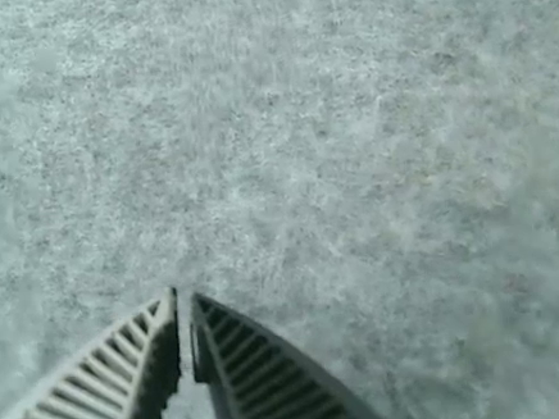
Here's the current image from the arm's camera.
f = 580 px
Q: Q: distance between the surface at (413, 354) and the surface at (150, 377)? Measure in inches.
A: approximately 3.8 inches
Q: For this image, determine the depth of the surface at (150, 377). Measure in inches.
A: approximately 4.0 inches
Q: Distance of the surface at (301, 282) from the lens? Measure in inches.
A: approximately 7.1 inches
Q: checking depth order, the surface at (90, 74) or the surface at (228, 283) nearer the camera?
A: the surface at (228, 283)
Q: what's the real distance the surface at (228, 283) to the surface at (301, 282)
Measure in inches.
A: approximately 0.9 inches
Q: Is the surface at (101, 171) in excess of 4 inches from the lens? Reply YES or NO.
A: YES
